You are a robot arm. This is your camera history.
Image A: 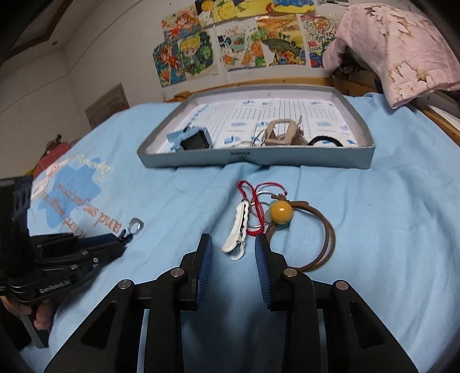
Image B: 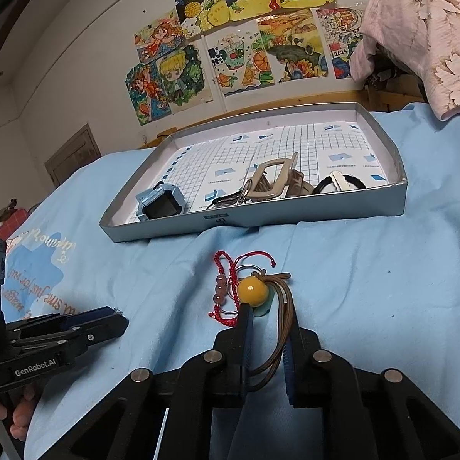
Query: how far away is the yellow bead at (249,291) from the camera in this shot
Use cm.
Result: 12.5
